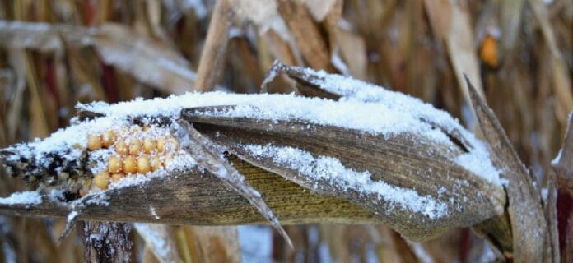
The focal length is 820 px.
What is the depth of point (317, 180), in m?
0.429
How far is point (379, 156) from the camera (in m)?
0.454
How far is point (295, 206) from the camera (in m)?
0.447
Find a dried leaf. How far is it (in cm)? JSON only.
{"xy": [223, 170], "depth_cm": 39.9}
